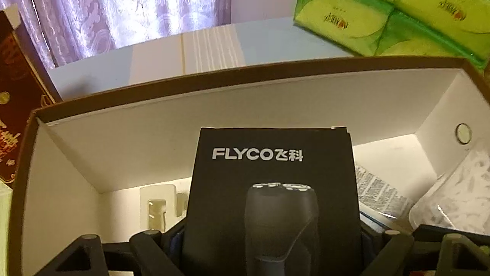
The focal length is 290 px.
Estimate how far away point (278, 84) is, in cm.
17.9
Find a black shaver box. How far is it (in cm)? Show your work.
Pixel: (273, 219)
Edge pixels: (187, 212), (358, 212)
Apparent size = 358 − 187 = 171 px
True size ≈ 7.5 cm
Distance = focal length × true size ÷ apparent size = 290 × 7.5 ÷ 171 = 12.7 cm
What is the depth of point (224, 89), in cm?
16.9
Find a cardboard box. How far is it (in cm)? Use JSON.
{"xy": [90, 151], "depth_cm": 17.8}
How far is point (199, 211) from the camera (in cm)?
11.9
